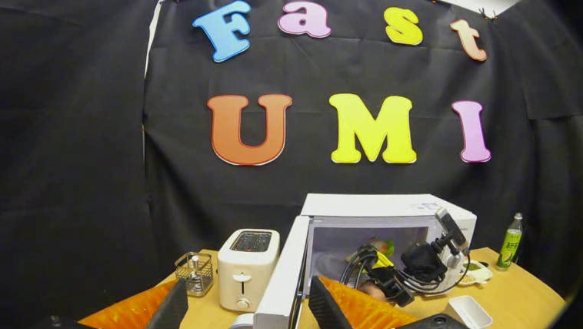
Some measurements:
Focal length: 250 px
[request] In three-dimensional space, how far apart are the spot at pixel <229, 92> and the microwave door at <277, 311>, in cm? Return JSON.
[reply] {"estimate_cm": 90.7}
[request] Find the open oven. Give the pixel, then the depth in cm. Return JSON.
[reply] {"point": [388, 219], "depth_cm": 48.8}
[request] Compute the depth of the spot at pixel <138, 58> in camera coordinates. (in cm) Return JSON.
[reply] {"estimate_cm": 79.7}
